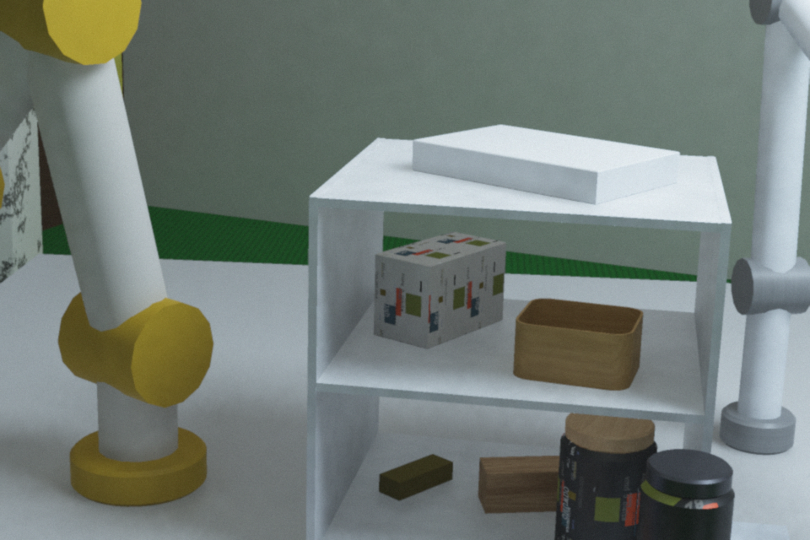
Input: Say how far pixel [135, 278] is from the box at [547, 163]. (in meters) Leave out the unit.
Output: 0.39
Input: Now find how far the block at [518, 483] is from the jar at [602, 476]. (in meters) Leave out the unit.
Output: 0.14
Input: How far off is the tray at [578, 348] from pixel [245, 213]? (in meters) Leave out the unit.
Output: 4.07
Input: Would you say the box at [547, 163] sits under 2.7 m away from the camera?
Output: Yes
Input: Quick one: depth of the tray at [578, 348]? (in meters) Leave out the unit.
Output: 1.14
